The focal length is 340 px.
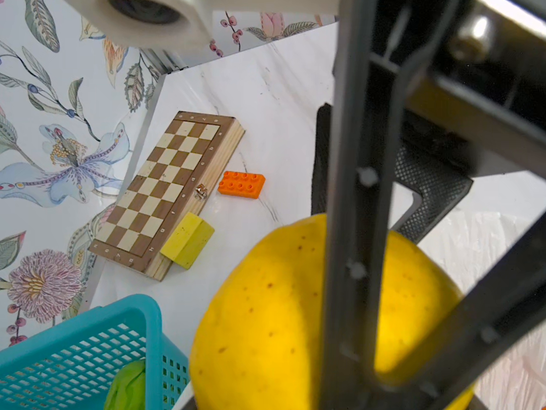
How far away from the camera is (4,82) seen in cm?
53.2

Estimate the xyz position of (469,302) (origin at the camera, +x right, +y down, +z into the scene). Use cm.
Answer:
(3.7, 1.7, 5.8)

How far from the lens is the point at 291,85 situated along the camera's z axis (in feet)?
1.850

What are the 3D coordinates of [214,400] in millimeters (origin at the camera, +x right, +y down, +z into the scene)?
(-12, 39, 76)

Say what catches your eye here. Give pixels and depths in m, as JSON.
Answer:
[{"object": "yellow block", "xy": [187, 239], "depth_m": 0.452}, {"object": "fruit", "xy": [274, 370], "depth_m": 0.067}]

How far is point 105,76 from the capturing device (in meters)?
0.680

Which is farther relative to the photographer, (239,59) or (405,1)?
(239,59)

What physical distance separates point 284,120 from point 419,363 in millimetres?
493

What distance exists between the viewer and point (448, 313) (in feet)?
0.222

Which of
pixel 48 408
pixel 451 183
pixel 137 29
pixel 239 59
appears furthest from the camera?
pixel 239 59

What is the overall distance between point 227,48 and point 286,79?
242 mm

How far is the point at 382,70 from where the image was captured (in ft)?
0.156

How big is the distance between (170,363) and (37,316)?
27.1 centimetres

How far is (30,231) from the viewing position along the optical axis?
0.526m

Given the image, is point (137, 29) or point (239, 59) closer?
point (137, 29)

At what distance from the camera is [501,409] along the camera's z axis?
210 millimetres

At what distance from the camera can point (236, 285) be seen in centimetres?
8.2
